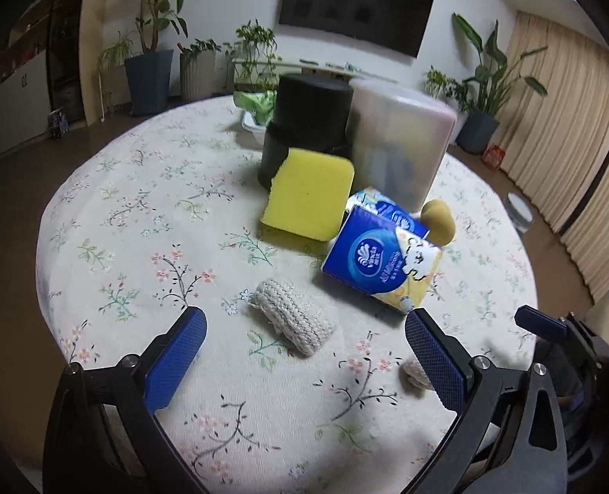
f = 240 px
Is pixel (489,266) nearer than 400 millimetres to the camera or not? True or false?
true
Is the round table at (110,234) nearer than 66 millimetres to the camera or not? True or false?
false
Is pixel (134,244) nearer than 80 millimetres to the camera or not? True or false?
false
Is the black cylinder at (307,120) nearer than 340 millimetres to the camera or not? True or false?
true
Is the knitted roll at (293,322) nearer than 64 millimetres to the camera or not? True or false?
false
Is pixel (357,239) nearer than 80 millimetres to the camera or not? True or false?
false
